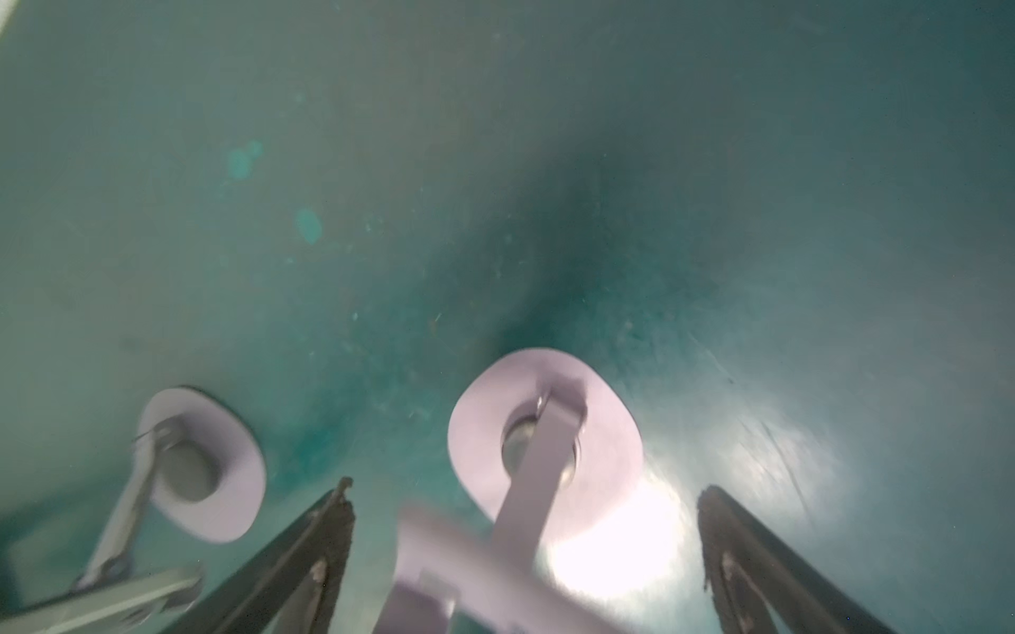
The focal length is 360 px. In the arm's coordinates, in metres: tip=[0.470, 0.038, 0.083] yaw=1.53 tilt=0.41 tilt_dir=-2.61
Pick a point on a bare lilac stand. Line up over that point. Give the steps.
Bare lilac stand: pixel (543, 434)
Going straight down, the gripper lands at: (547, 427)
Offset right in the picture ≈ -0.001 m
Offset up in the picture ≈ -0.003 m
Picture right, in the arm's axes = (cos(yaw), sin(yaw)) = (cos(1.53), sin(1.53)) = (0.041, 0.999)
Picture up, in the arm's axes = (-sin(yaw), cos(yaw)) = (-0.999, 0.041)
Move = offset right × picture right + offset up × picture up = -0.001 × (0.041, 0.999) + (-0.003) × (-0.999, 0.041) = (0.003, -0.001) m
Target = tip + move = (0.470, 0.038) + (0.003, -0.001) = (0.473, 0.037) m
Distance to move = √(0.003² + (-0.001)²) = 0.003 m
Lined up already (within 0.02 m)? 0.003 < 0.02, so yes
